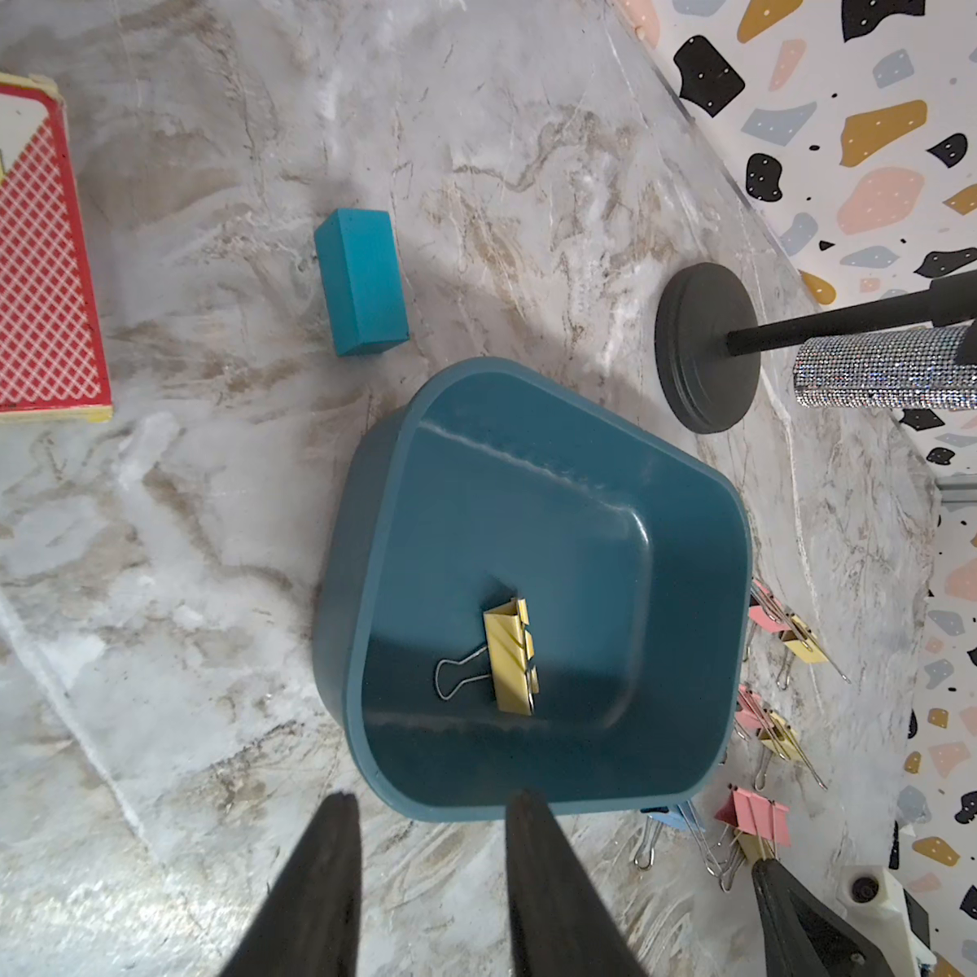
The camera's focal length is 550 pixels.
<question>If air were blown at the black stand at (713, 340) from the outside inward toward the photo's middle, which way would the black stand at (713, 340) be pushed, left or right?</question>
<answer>Left</answer>
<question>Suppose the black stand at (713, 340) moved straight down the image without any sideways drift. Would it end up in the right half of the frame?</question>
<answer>Yes</answer>
